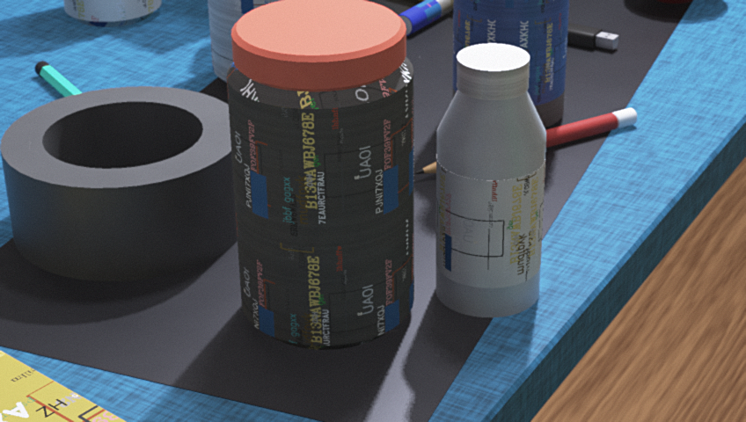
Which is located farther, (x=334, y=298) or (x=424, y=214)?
(x=424, y=214)

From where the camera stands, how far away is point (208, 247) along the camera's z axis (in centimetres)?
68.8

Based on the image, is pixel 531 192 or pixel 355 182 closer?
pixel 355 182

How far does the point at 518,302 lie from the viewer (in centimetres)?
64.4

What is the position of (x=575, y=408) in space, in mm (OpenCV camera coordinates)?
(241, 234, 1752)

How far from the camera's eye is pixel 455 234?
0.631 meters

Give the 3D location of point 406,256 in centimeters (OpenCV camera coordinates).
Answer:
(1.4, 1.9, 62.0)

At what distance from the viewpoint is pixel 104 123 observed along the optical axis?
739 millimetres

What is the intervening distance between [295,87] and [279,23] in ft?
0.127

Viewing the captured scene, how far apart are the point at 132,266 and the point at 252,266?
84mm

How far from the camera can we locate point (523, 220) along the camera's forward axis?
625mm

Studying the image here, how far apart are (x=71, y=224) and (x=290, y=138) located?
143 millimetres

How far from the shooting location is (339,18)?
594 millimetres

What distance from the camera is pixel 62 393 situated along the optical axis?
1.825 ft

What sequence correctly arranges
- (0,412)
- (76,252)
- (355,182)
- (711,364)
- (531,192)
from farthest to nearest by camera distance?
(711,364) > (76,252) > (531,192) > (355,182) > (0,412)

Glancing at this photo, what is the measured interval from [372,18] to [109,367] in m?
0.181

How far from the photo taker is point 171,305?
656 millimetres
